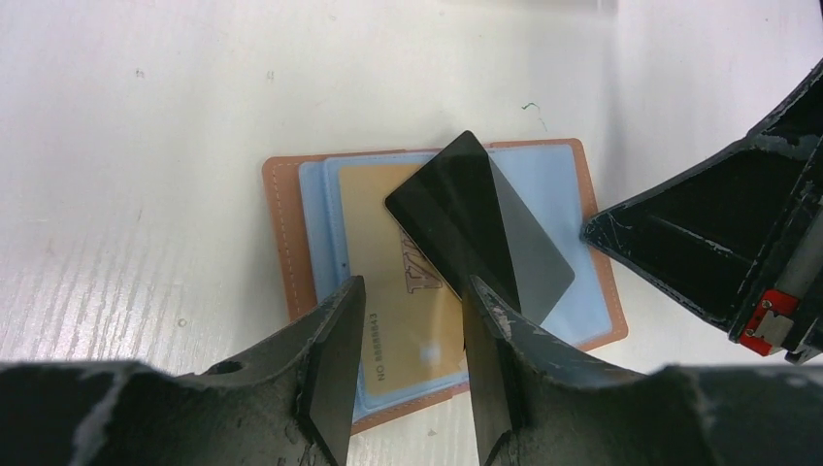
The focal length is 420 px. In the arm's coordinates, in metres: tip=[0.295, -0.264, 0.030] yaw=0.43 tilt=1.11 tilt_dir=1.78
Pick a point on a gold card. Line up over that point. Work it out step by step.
Gold card: at (412, 330)
Spot straight below the gripper: (399, 288)
Gap right in the picture ≈ 0.006 m
Gap up in the picture ≈ -0.016 m
Picture right, in the arm's axes = (cos(yaw), sin(yaw)) = (cos(0.43), sin(0.43)) = (0.909, 0.417)
Picture up, in the arm's axes = (-sin(yaw), cos(yaw)) = (-0.417, 0.909)
Move = gap right × picture right + gap up × picture up = 0.006 × (0.909, 0.417) + (-0.016) × (-0.417, 0.909) = (0.012, -0.012) m
Goal = tip + move = (0.295, -0.264) + (0.012, -0.012) = (0.307, -0.276) m
Length of the move = √(0.012² + (-0.012)²) = 0.017 m
Lined up already (within 0.02 m)? 0.017 < 0.02, so yes
